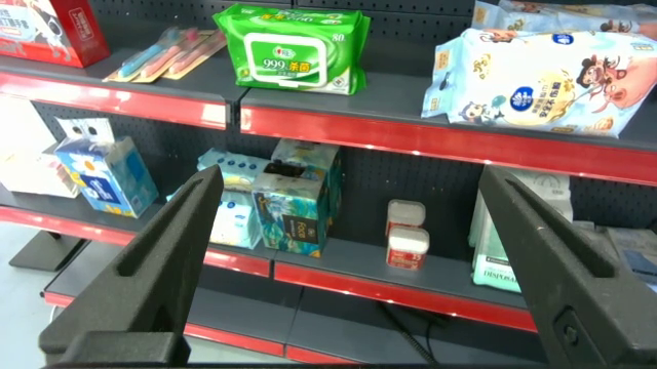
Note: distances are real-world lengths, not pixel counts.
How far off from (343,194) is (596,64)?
1.912ft

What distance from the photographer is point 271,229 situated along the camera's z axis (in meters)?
0.697

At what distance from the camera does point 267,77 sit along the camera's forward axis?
48.6 centimetres

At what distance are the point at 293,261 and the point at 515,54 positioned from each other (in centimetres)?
54.5

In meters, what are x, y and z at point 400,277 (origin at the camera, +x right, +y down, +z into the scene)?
(0.146, 0.182, 0.705)

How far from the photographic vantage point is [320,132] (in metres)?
0.464

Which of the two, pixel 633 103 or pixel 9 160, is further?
pixel 9 160

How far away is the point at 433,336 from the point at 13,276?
1.475 meters

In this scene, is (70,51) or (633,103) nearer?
(633,103)

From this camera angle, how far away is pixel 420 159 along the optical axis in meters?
0.803

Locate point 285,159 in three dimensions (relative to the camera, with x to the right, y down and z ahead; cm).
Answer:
(-9.4, -6.5, 69.7)

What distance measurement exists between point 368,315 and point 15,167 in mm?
1009

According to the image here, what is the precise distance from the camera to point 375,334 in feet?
3.144

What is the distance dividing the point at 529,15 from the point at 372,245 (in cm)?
51.0

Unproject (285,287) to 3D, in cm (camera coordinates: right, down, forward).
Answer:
(-14.0, 30.2, 104.2)

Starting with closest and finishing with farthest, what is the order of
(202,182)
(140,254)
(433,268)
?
(140,254), (202,182), (433,268)

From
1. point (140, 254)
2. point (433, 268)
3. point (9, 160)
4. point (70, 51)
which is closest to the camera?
point (140, 254)

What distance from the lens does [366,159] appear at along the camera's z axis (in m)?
0.836

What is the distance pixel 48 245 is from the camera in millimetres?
1281

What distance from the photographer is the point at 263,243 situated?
2.472ft

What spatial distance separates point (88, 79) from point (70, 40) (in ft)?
0.240

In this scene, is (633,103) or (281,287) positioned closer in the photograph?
(633,103)

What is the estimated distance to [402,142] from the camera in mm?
449
